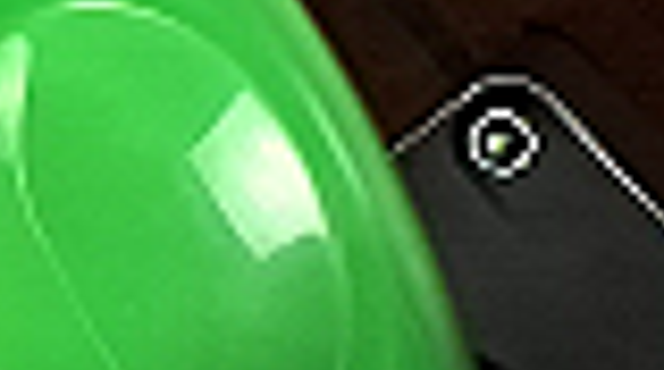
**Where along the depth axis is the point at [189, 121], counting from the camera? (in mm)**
Maybe 158 mm.

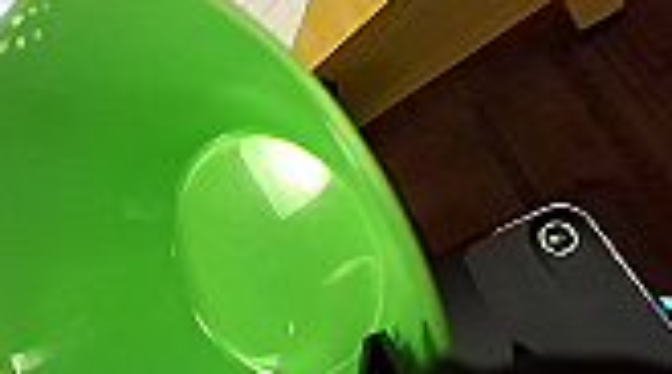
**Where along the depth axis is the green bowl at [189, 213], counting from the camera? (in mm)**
Maybe 186 mm.

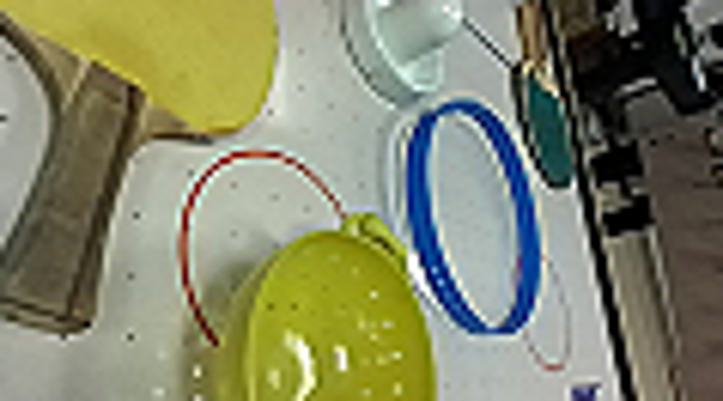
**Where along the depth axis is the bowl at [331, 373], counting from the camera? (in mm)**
Maybe 283 mm.

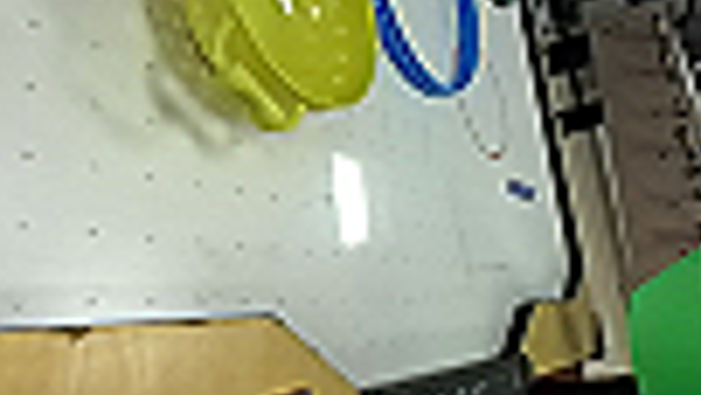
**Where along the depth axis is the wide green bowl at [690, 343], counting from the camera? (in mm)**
Maybe 536 mm.

